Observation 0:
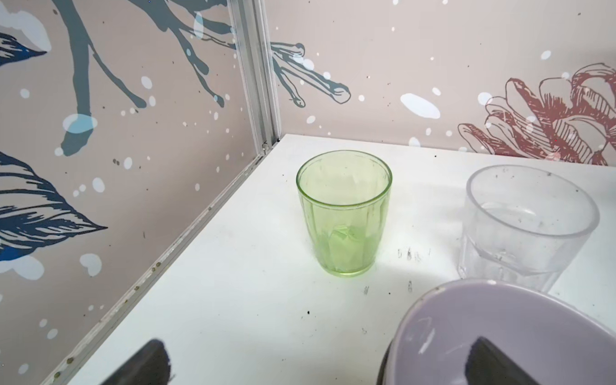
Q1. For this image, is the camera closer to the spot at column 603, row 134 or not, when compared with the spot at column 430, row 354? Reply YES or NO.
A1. NO.

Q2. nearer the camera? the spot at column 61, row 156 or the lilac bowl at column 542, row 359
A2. The lilac bowl at column 542, row 359.

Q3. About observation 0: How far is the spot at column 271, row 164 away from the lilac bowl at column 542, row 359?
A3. About 15.1 inches.

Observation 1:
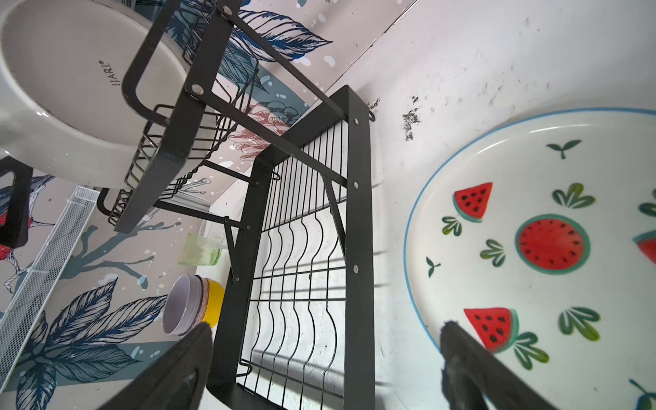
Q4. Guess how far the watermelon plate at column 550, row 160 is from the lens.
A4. About 7.2 inches.

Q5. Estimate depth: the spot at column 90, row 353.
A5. About 24.3 inches.

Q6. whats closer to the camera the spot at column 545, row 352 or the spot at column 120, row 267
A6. The spot at column 545, row 352.

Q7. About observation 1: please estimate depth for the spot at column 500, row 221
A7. About 7.7 inches.

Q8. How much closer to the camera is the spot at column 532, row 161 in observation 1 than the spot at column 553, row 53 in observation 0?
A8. 7.7 inches.

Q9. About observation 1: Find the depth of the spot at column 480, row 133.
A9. About 9.8 inches.

